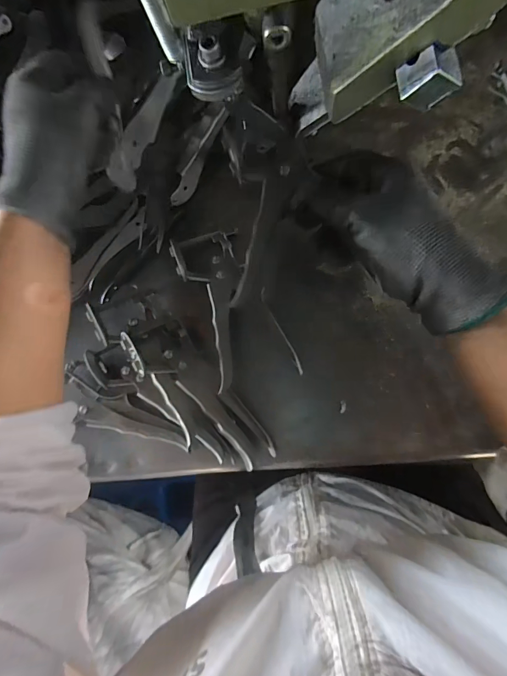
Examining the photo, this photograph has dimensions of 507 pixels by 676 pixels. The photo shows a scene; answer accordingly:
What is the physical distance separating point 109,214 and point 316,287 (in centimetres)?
22.1

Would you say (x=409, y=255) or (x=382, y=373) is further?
(x=382, y=373)

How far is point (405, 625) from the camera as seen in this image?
16.6 centimetres

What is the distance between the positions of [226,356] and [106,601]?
0.652m

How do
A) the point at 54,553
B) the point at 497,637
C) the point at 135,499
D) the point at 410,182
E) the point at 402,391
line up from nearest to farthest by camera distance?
the point at 497,637 → the point at 54,553 → the point at 410,182 → the point at 402,391 → the point at 135,499

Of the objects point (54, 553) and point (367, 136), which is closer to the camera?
point (54, 553)

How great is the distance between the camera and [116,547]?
84.3cm

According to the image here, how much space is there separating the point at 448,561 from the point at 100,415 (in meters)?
0.305

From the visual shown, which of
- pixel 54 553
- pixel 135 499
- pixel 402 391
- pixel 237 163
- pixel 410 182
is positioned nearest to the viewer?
pixel 54 553

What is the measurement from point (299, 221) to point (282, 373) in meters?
0.148

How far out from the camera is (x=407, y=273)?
234mm

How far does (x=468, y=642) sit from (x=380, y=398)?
202 mm

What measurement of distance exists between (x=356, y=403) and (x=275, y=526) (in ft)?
0.446

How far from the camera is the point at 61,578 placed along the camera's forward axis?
0.206 meters

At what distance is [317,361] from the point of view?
366 millimetres

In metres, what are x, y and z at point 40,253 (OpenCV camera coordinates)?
(-0.136, -0.053, 0.237)

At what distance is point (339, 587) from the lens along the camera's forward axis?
0.189m

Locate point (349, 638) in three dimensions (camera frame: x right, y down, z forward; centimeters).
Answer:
(4.3, 13.6, 16.8)

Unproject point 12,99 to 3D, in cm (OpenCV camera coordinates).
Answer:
(-15.9, -15.8, 24.6)

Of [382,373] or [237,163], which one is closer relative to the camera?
[237,163]

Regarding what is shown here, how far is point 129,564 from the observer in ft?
2.722

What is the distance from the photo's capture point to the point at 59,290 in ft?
0.825

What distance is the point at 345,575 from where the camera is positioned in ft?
0.643
